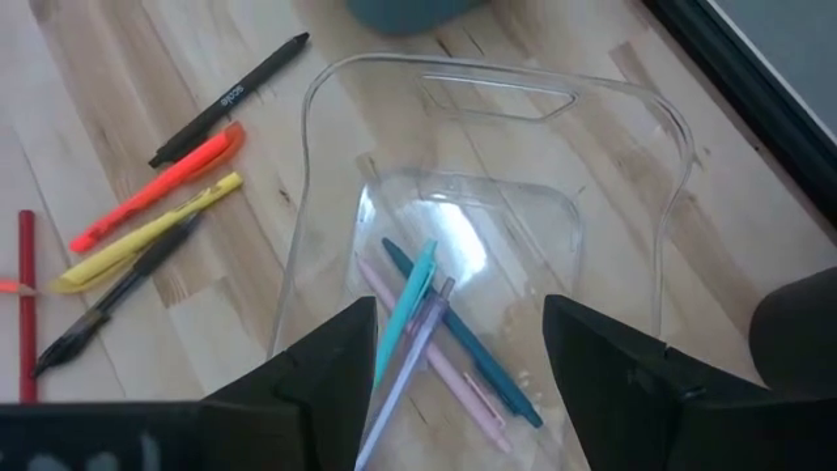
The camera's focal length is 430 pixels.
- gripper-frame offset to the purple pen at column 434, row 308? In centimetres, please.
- Shift 0.2 centimetres left, 7.3 centimetres down and 12.8 centimetres forward.
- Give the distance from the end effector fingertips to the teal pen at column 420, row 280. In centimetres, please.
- Roughly 14.2 centimetres.
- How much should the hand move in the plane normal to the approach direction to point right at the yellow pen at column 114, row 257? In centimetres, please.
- You'd move 20.9 centimetres left and 5.2 centimetres down.
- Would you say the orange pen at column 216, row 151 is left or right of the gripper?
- Left, I think.
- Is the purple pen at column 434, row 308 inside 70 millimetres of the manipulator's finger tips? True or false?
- false
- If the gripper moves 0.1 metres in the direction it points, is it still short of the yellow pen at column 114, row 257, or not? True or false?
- true
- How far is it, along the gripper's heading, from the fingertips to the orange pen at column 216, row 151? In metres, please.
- 0.197 metres forward.
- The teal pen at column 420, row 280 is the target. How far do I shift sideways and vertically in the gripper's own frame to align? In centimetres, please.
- The sideways and vertical offset from the gripper's axis to the teal pen at column 420, row 280 is 1.0 centimetres left and 5.6 centimetres down.
